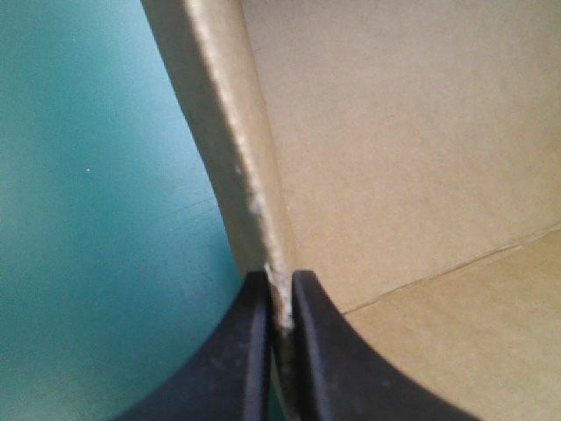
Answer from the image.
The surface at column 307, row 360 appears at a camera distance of 8.0 cm.
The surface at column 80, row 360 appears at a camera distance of 31.1 cm.
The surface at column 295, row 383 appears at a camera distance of 10.3 cm.
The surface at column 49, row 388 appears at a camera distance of 30.3 cm.
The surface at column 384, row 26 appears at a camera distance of 18.0 cm.
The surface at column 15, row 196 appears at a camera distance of 34.4 cm.
